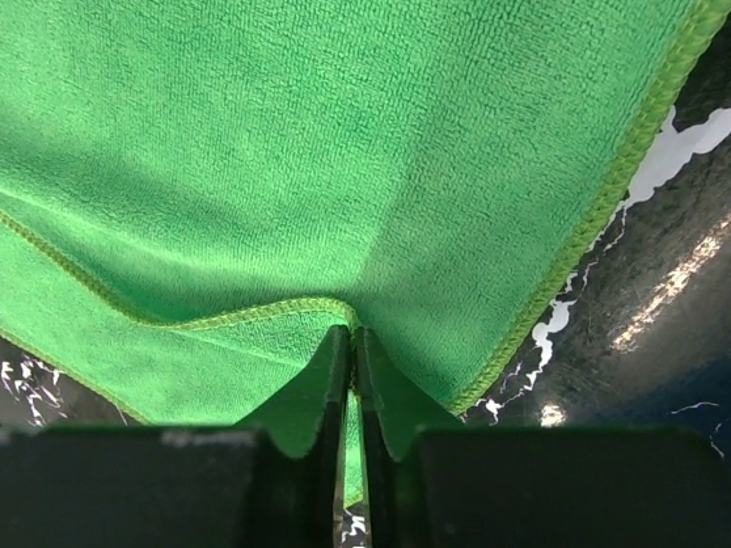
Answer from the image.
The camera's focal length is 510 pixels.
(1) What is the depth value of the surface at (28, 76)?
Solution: The camera is 16.8cm from the surface at (28, 76).
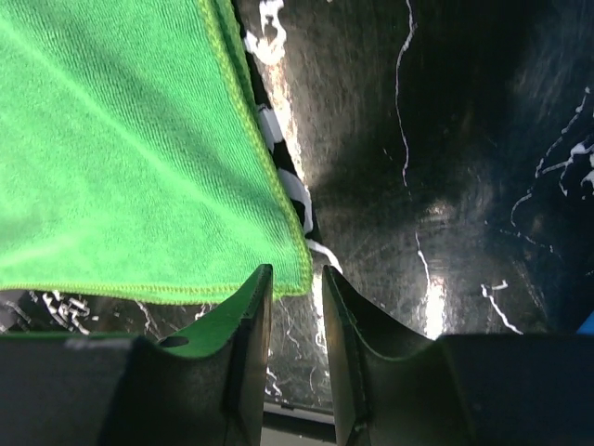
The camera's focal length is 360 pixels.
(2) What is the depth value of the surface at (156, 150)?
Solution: The camera is 15.8cm from the surface at (156, 150).
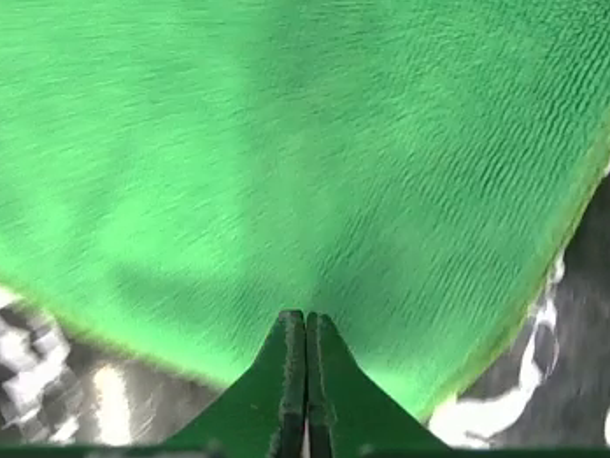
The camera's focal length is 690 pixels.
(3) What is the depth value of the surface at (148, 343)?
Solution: The camera is 17.8cm from the surface at (148, 343).
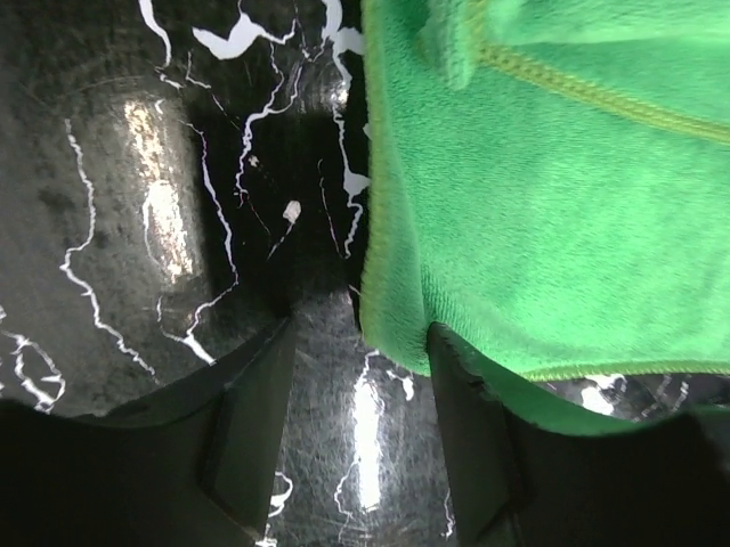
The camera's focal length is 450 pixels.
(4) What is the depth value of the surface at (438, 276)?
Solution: The camera is 15.1cm from the surface at (438, 276).
